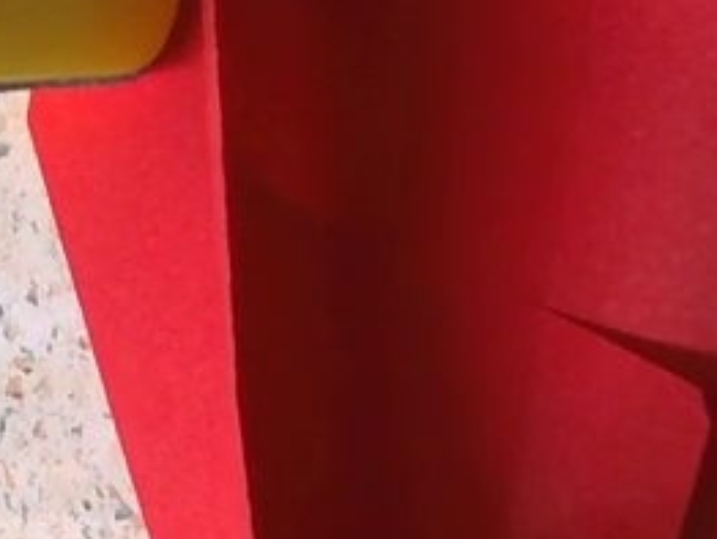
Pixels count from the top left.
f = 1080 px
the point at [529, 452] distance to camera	8.9 cm
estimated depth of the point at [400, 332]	9.7 cm
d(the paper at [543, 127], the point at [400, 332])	2.1 cm
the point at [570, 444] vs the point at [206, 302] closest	the point at [570, 444]
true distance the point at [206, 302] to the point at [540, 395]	3.9 cm
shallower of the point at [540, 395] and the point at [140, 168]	the point at [540, 395]
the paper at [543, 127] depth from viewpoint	9.1 cm
